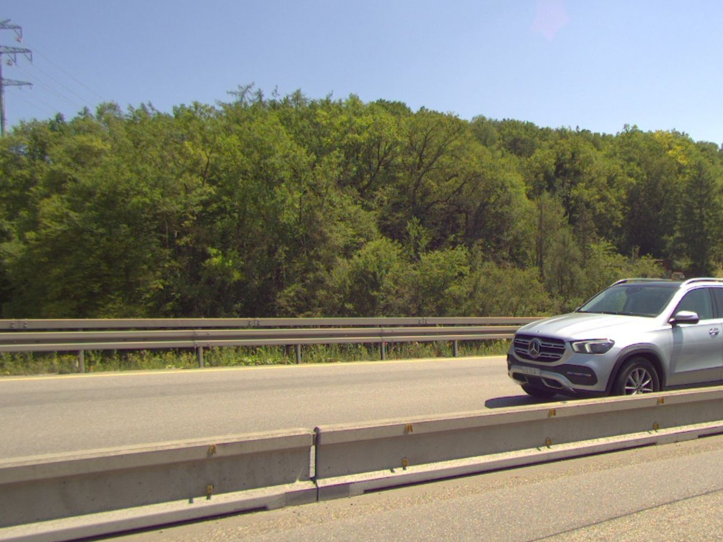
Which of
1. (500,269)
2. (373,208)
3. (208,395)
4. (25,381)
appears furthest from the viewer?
(373,208)

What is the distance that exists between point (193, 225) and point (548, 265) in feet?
132

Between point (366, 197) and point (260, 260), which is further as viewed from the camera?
point (366, 197)

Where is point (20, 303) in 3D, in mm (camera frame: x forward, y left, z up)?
(68323, 37443, -3571)

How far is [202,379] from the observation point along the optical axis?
30.6 ft

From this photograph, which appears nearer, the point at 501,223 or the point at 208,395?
the point at 208,395

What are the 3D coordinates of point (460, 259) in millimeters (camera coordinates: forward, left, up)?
(54958, -9571, 1092)

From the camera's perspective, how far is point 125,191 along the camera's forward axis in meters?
58.9

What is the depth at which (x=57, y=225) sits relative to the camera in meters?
55.2

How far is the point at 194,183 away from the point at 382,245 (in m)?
18.5

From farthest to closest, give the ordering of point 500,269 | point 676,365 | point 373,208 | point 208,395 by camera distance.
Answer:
1. point 373,208
2. point 500,269
3. point 208,395
4. point 676,365

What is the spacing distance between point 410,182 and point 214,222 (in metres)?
22.0

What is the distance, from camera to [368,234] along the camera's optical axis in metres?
61.8

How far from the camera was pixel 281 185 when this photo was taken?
174ft

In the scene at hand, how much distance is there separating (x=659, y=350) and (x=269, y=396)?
5222 millimetres

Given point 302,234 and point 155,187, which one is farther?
point 302,234

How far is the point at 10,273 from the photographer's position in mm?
69093

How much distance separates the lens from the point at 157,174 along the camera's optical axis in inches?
2369

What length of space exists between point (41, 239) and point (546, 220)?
5207 cm

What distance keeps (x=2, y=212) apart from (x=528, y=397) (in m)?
76.5

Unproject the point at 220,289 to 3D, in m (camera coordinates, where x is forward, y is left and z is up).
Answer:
(66.25, 15.48, -2.08)

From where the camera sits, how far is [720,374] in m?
7.61

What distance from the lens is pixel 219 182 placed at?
6440 centimetres
